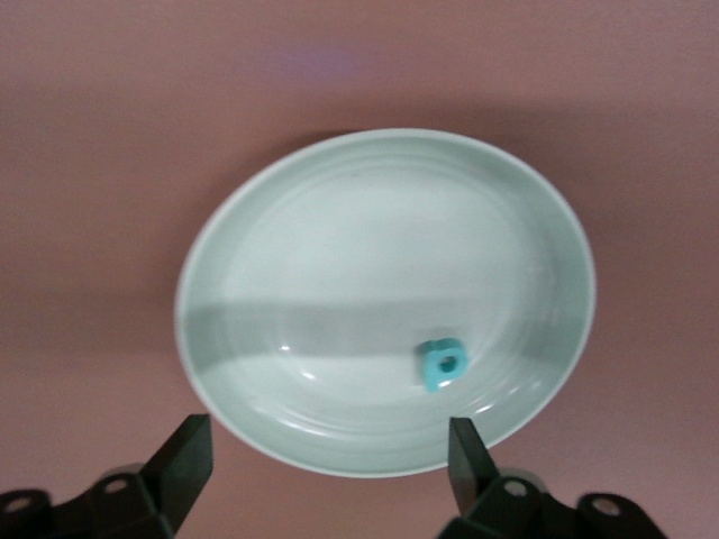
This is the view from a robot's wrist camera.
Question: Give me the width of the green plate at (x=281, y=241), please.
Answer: I'd say 19.4 centimeters.

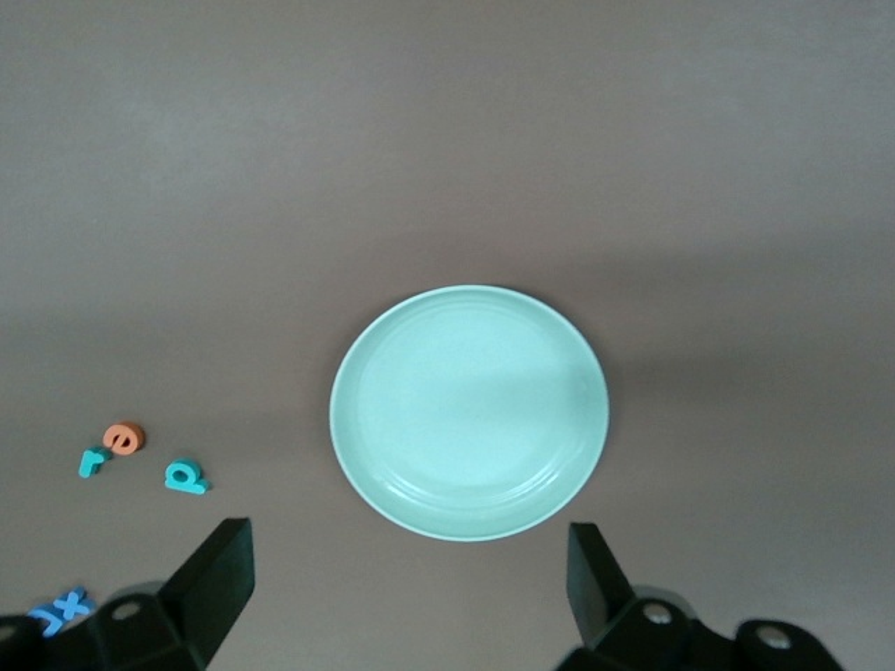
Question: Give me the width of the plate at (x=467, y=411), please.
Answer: I'd say 19.9 centimeters.

